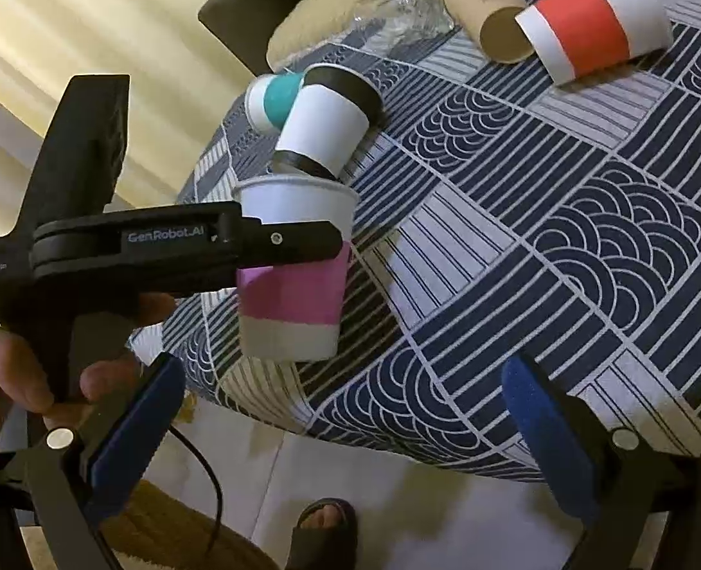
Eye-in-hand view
Estimate how far from the lens the spot at pixel 216,30 is. Answer in inches. Round it.
35 inches
which one closer to camera, the spot at pixel 515,182 or the spot at pixel 131,43?
The spot at pixel 515,182
Which is the more faraway one, the spot at pixel 284,518 or the spot at pixel 112,470?
The spot at pixel 284,518
Which has more distance from the camera: the spot at pixel 550,152 or the spot at pixel 186,303?
The spot at pixel 186,303
What distance is there between the spot at pixel 284,518 and the spot at pixel 131,43 in inches? Round it.
51 inches
Calculate the distance from the spot at pixel 216,30 to the spot at pixel 550,152. Answer in inches. Round it.
41 inches
